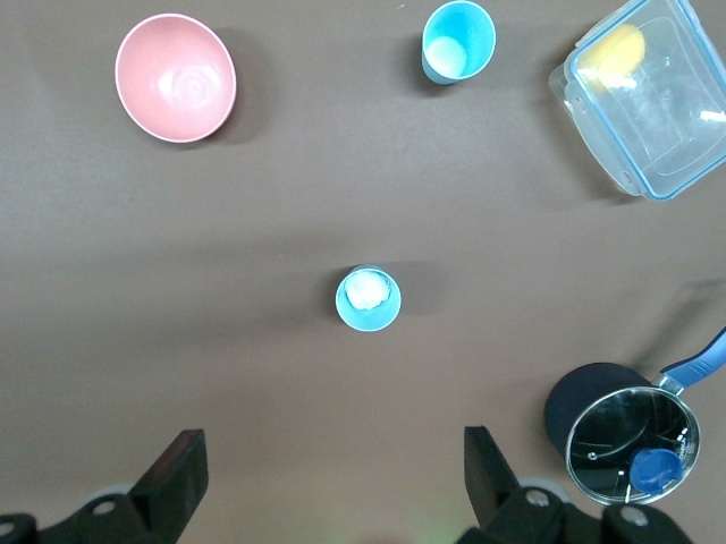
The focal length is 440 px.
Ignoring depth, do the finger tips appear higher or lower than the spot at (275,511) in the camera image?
Higher.
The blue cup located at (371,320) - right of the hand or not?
Yes.
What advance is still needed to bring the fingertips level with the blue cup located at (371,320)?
38.4 cm.
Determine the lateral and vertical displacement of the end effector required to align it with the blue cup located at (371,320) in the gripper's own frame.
2.1 cm to the right, then 4.3 cm down.
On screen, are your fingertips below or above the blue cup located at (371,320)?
Below.
